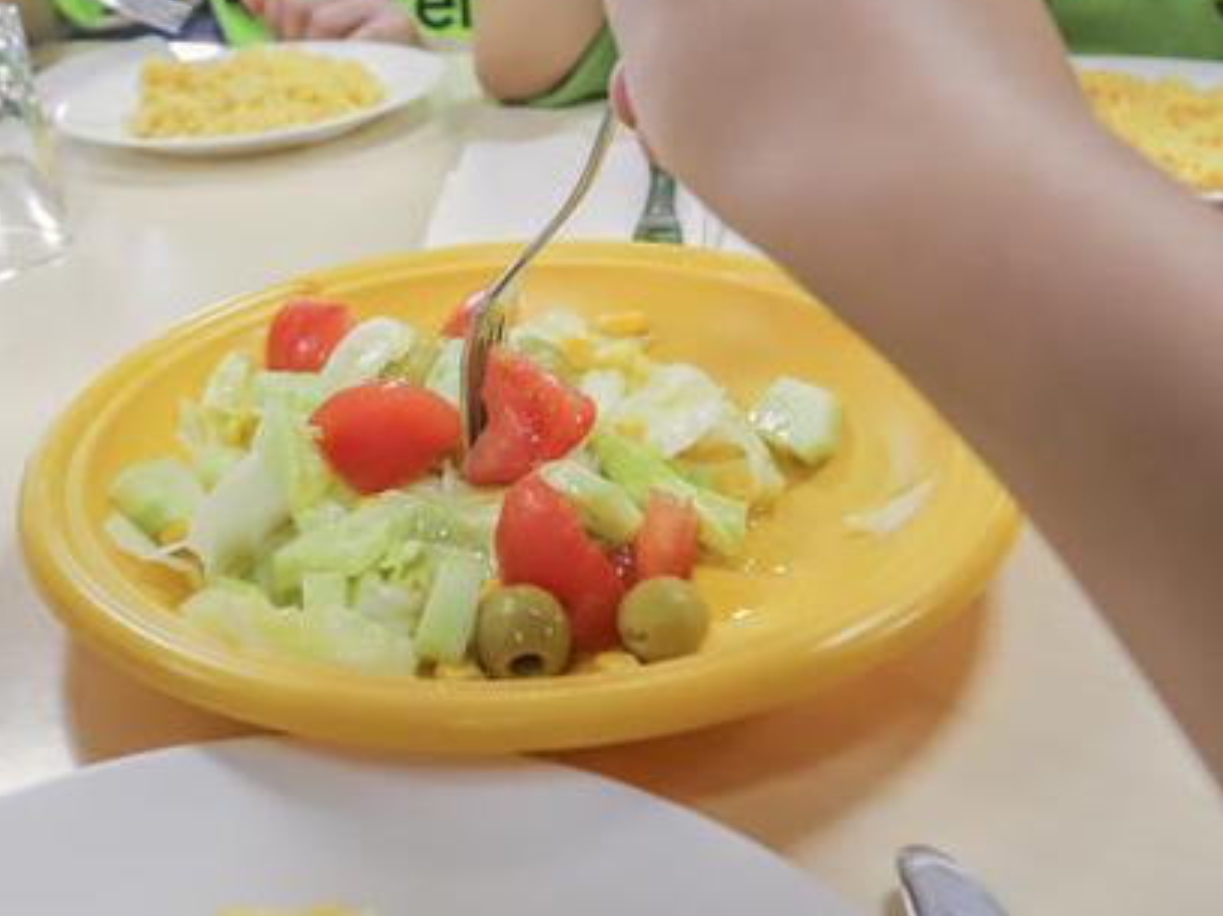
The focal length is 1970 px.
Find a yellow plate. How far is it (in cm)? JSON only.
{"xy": [758, 605], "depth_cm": 46.2}
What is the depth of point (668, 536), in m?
0.460
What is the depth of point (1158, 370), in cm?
27.1
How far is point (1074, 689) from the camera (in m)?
0.434
